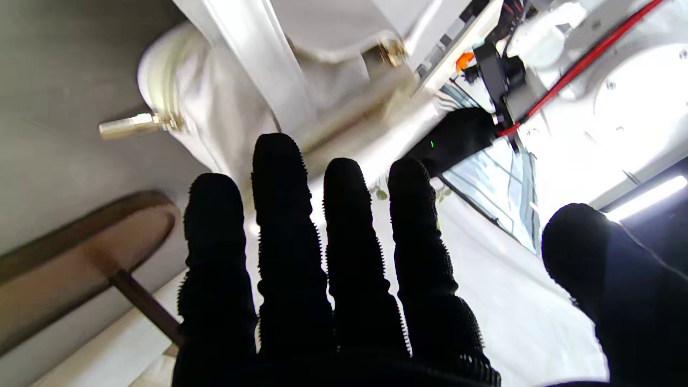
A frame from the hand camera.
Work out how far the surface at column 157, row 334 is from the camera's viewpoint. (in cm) Around 40.5cm.
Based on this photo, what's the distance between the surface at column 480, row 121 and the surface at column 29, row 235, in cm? Around 35.3cm.
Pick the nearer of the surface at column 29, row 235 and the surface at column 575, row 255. That would be the surface at column 575, row 255.
